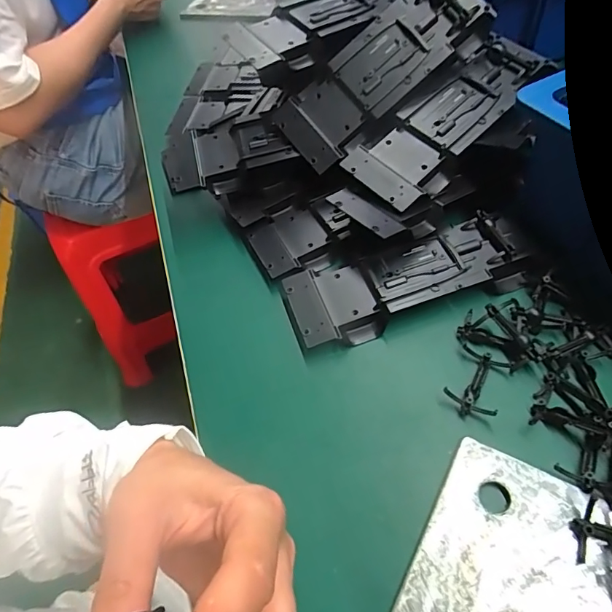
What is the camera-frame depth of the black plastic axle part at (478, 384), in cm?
31.6
